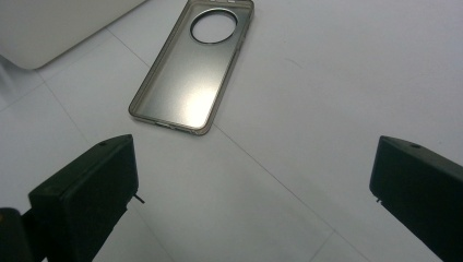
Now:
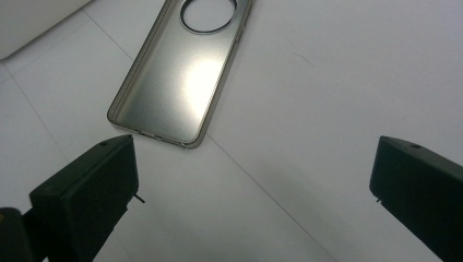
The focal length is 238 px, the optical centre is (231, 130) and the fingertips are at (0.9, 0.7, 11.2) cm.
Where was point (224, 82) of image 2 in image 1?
[228, 82]
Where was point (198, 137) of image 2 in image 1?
[206, 124]
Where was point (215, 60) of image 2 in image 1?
[219, 65]
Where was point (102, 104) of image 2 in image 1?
[122, 102]
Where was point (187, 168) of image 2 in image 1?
[196, 151]
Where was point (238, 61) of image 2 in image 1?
[239, 66]
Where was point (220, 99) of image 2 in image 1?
[224, 95]
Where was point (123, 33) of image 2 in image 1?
[142, 46]
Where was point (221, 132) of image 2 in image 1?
[226, 122]
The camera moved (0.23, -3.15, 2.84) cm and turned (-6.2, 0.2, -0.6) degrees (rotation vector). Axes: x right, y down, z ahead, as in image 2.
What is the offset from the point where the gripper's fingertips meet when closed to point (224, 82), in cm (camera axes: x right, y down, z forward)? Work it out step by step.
Match in image 1: (228, 82)
Lens distortion: small
With the camera's turn undone = (228, 82) rotated by (6.2, -0.2, 0.6) degrees = (228, 54)
Disparity in y = 54 - 82 = -28 px
Pixels from centre = 54 - 130 = -76 px
Depth = (focal length * move down - pixels from centre * move ahead) / disparity = (238 * (-3.15) - (-76) * 2.84) / (-28) = (-749.7 - (-215.84)) / (-28) = -533.86 / (-28) = 19.1 cm
Right of the camera = (x - centre x) * depth / focal length = (224 - 231) * 19.1 / 238 = -0.6 cm
Down from the camera = (y - centre y) * depth / focal length = (82 - 130) * 19.1 / 238 = -3.9 cm
Offset = (right, down, depth) - fingertips = (-0.6, -3.9, 19.1) - (0.9, 0.7, 11.2) = (-1.5, -4.6, 7.9) cm
Would closing now pinch that exact spot? no
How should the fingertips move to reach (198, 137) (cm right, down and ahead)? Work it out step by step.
Match in image 1: (206, 124)
Lens distortion: small
With the camera's turn undone = (206, 124) rotated by (6.2, -0.2, 0.6) degrees = (205, 98)
Disparity in y = 98 - 137 = -39 px
Pixels from centre = 98 - 130 = -32 px
Depth = (focal length * move down - pixels from centre * move ahead) / disparity = (238 * (-3.15) - (-32) * 2.84) / (-39) = (-749.7 - (-90.88)) / (-39) = -658.82 / (-39) = 16.9 cm
Right of the camera = (x - centre x) * depth / focal length = (198 - 231) * 16.9 / 238 = -2.3 cm
Down from the camera = (y - centre y) * depth / focal length = (137 - 130) * 16.9 / 238 = 0.5 cm
Offset = (right, down, depth) - fingertips = (-2.3, 0.5, 16.9) - (0.9, 0.7, 11.2) = (-3.2, -0.2, 5.7) cm
Would closing now pinch that exact spot? no
